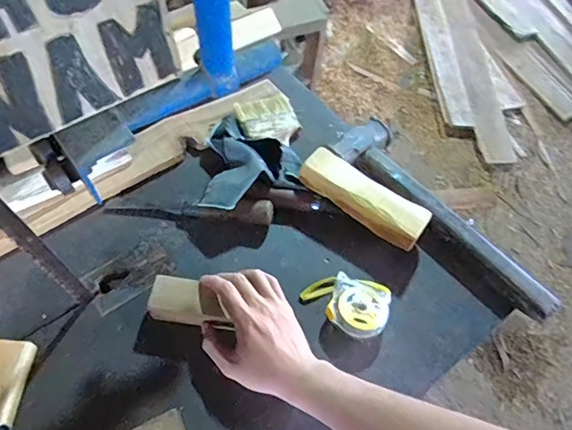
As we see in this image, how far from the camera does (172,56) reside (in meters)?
0.394

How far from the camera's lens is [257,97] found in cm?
71.2

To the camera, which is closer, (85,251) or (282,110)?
(85,251)

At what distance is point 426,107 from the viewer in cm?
185.3

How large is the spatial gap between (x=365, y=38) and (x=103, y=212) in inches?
68.01

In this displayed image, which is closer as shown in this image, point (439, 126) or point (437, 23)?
point (439, 126)

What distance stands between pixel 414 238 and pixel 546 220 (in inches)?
50.43

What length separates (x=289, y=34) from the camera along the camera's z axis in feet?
5.001

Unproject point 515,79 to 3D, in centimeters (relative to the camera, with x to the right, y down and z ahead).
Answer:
(99.9, -59.0, 197.2)

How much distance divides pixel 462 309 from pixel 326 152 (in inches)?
10.58

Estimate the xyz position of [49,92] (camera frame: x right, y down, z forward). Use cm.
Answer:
(-18.0, -9.3, 34.5)

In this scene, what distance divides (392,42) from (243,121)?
1.601 metres

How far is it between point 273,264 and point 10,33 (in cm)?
37.2

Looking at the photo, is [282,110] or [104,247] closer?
[104,247]

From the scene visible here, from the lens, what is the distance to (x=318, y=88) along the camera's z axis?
6.178 feet

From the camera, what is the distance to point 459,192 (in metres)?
1.646

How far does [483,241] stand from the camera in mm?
581

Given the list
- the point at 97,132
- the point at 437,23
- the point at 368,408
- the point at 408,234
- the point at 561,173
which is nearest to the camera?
the point at 97,132

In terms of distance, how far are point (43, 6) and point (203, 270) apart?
13.50 inches

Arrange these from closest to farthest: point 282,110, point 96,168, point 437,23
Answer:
point 96,168, point 282,110, point 437,23

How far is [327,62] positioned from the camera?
195.0cm

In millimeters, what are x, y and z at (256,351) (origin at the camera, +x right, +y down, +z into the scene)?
(-30, 140, 467)

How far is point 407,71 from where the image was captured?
1973 mm
